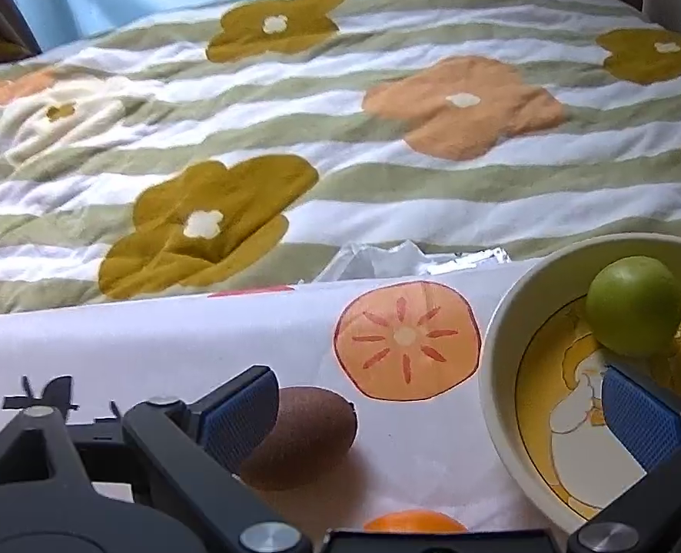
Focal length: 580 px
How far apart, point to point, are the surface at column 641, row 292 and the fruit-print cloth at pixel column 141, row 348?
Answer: About 29.3 cm
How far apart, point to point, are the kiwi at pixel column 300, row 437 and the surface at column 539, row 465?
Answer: About 11.5 cm
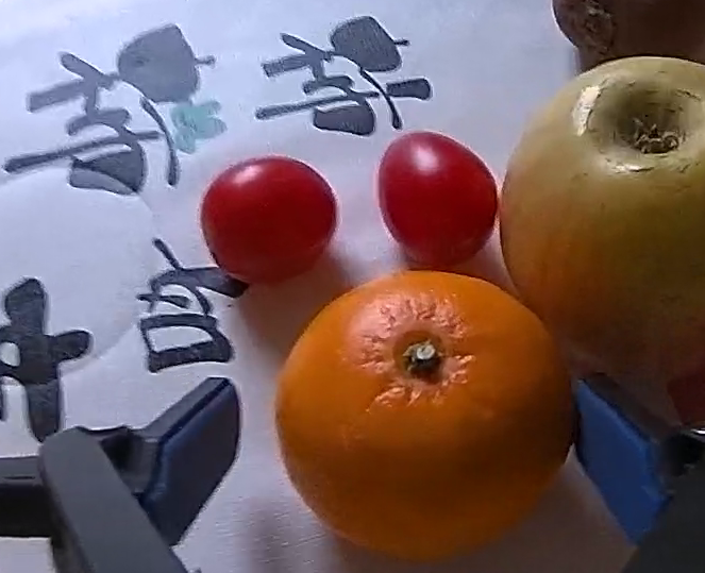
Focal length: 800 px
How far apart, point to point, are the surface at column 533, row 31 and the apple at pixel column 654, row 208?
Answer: About 12.7 cm
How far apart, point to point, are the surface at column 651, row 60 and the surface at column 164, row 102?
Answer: About 14.8 cm
